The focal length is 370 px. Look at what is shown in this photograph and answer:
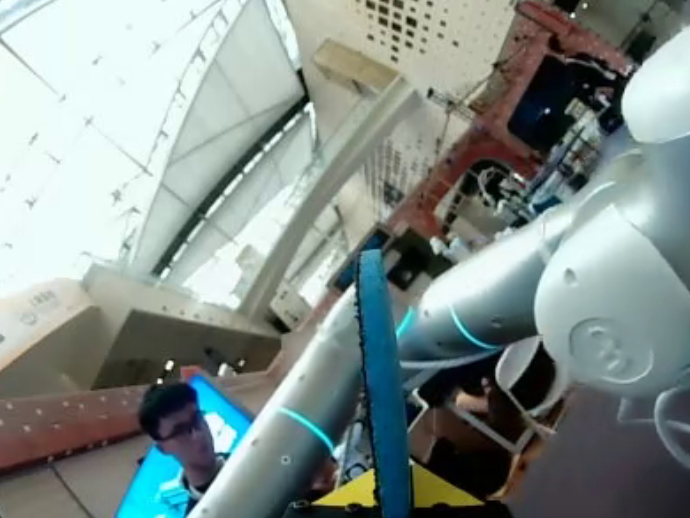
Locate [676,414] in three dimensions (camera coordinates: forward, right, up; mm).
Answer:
(412, 574, -244)

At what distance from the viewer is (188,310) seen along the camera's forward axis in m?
6.76

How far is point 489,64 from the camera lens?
5.86 m

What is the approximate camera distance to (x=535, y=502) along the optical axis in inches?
24.42

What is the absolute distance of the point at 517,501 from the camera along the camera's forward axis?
2.258ft

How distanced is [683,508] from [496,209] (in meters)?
5.25

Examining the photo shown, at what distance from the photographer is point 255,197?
806.0 cm

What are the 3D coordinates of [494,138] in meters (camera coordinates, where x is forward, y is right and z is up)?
(6.241, 2.626, 2.316)

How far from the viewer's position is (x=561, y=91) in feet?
17.19

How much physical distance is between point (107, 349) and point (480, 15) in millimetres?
8487

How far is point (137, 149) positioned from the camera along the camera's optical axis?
562.1 centimetres

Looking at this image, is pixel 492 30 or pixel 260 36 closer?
pixel 492 30

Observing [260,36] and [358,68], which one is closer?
[260,36]

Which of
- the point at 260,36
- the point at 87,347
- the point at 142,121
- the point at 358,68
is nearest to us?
the point at 87,347

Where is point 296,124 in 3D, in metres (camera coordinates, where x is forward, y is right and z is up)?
(8.157, -1.170, 3.105)

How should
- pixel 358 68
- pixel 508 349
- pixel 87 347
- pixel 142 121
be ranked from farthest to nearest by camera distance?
pixel 358 68, pixel 142 121, pixel 87 347, pixel 508 349

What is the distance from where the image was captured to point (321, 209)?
7908 mm

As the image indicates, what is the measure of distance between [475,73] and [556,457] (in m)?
6.94

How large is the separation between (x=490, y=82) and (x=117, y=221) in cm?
697.1

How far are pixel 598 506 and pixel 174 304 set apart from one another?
703.1cm

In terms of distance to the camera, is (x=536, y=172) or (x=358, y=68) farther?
(x=358, y=68)

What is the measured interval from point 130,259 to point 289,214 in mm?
3463

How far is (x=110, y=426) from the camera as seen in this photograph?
300.7cm
